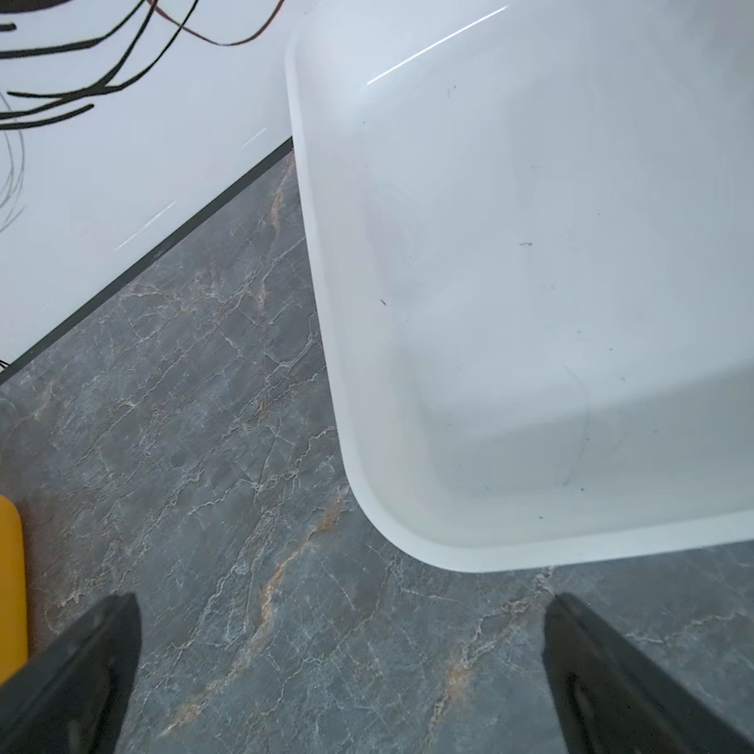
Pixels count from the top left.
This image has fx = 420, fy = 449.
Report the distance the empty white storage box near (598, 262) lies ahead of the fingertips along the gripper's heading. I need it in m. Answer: ~0.179 m
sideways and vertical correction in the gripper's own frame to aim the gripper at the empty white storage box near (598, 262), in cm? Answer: 14.5 cm to the right, 3.5 cm up
